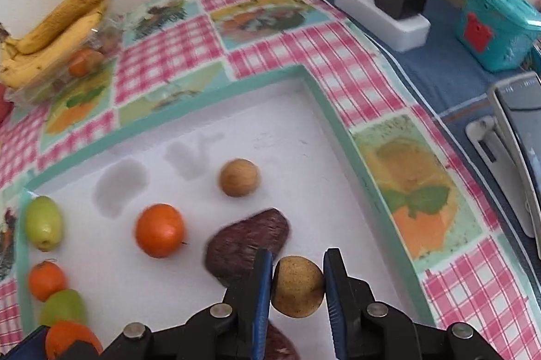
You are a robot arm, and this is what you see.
- the green fruit near (66, 305) depth estimate: 0.134 metres
- required jaw opening for the small brown round fruit near (238, 178): 0.026 metres
- the small brown round fruit near (238, 178) z-depth: 0.173 metres
